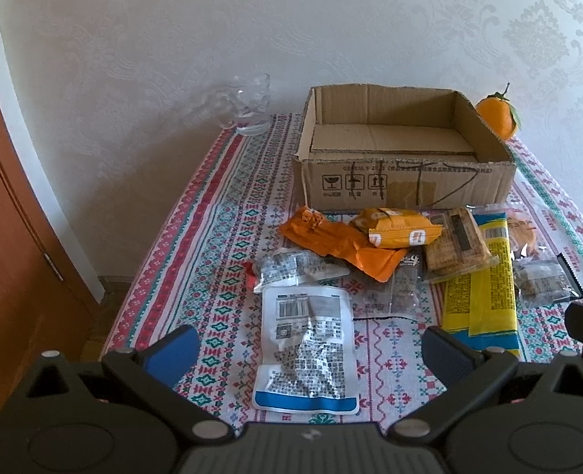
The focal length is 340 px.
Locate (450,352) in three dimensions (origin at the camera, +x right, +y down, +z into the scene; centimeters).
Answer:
(5.3, 3.9, 10.2)

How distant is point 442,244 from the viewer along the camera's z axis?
0.298 m

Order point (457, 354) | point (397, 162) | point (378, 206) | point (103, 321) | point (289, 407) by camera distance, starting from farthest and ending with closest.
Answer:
point (103, 321) → point (378, 206) → point (397, 162) → point (289, 407) → point (457, 354)

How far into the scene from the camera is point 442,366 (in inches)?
4.23

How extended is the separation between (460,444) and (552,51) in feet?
2.408

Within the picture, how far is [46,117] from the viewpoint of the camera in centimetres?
64.4

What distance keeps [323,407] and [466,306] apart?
0.145 meters

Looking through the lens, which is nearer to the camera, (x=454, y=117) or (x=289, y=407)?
(x=289, y=407)

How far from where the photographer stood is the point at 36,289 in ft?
2.318

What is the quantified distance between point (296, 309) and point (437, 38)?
1.715ft

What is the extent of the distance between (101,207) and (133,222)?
10.1 cm

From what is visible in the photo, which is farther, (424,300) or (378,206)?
(378,206)

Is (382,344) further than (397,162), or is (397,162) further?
(397,162)

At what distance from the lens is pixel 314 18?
0.499m

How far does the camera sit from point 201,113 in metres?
0.635

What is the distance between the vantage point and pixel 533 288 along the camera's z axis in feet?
0.847

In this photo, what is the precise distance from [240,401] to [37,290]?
0.792 metres

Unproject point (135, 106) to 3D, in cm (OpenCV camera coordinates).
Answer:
(-32.8, -27.4, 62.8)

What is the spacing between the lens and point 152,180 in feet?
2.449

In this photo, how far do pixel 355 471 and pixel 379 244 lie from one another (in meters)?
0.265

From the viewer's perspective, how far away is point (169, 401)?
68 millimetres

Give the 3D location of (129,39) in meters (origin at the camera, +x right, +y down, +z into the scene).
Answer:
(-0.320, -0.385, 0.533)

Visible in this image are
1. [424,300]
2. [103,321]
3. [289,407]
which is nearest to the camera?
[289,407]
